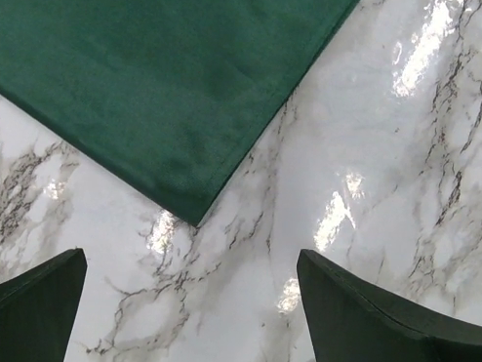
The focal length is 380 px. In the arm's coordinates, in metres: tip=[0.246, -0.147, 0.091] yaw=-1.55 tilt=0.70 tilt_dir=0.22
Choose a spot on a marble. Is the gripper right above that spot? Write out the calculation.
Marble: at (382, 169)
Spot straight below the gripper: (217, 217)
Offset right in the image ~ 0.091 m
Offset up in the image ~ 0.029 m
Image right, in the arm's axes = (cos(yaw), sin(yaw)) = (cos(-1.55), sin(-1.55)) = (0.021, -1.000)
Image up, in the arm's axes = (-sin(yaw), cos(yaw)) = (1.000, 0.021)
Move = offset right * image right + offset up * image up = 0.091 * (0.021, -1.000) + 0.029 * (1.000, 0.021) = (0.031, -0.090) m
Target = tip + move = (0.246, -0.147) + (0.031, -0.090) = (0.277, -0.237) m
Distance to move = sqrt(0.031**2 + (-0.090)**2) = 0.095 m
Lined up (within 0.02 m)? 0.095 >= 0.02, so no
